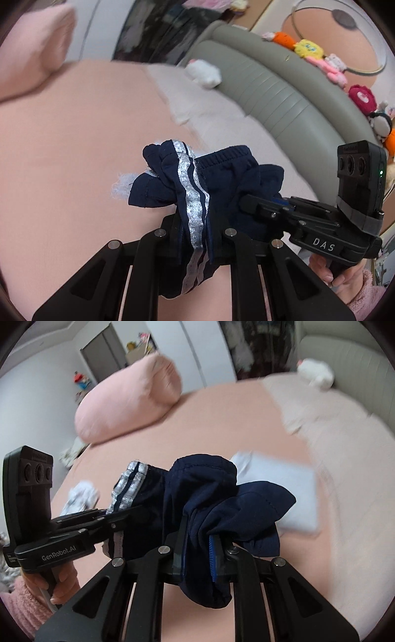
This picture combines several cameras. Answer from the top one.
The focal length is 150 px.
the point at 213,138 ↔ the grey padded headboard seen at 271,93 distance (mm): 495
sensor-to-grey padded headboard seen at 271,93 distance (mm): 697
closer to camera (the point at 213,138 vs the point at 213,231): point at 213,231
